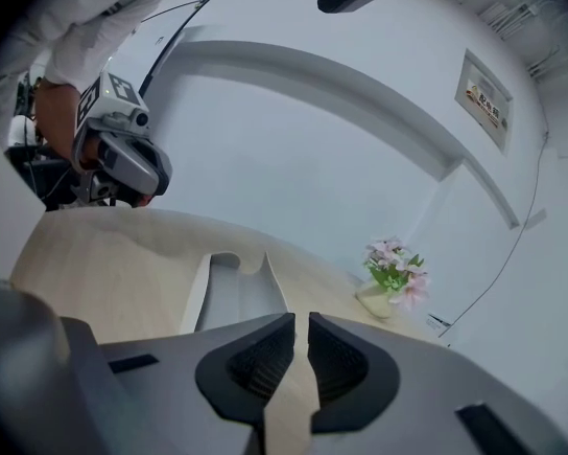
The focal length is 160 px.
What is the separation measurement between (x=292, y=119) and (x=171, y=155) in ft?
2.342

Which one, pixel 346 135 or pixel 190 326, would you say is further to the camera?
pixel 346 135

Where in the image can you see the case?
[226,286]

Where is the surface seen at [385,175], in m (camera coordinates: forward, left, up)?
(0.632, -0.470, 0.253)

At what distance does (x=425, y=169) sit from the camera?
585mm

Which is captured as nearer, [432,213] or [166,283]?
[166,283]

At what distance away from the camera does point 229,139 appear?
2.397 ft

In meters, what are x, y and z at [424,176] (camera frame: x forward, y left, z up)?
(0.592, -0.691, 0.270)

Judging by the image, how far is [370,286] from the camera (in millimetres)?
319

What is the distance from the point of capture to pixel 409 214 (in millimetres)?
640

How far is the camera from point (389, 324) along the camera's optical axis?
276 millimetres

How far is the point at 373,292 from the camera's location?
0.998ft

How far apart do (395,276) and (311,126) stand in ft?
2.283

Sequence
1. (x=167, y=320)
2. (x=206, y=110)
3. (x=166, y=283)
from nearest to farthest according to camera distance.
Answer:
(x=167, y=320) < (x=166, y=283) < (x=206, y=110)

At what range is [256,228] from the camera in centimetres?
78.1

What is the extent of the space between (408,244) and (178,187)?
50.69 inches

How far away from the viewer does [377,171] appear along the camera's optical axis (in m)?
0.636

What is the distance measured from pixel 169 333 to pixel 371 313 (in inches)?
14.79
